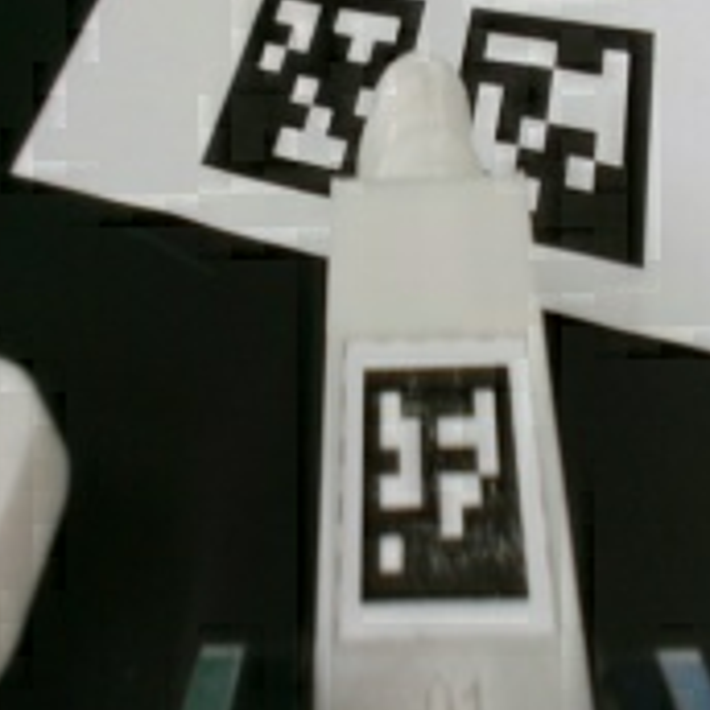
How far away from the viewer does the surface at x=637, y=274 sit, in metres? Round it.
approx. 0.14 metres
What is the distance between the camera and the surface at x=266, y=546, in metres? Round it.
approx. 0.13 metres
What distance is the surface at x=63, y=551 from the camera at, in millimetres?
approx. 135 millimetres
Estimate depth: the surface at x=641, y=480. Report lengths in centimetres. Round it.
approx. 12 centimetres
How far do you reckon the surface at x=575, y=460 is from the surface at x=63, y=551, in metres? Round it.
approx. 0.10 metres
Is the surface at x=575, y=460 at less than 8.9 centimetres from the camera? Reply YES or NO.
NO
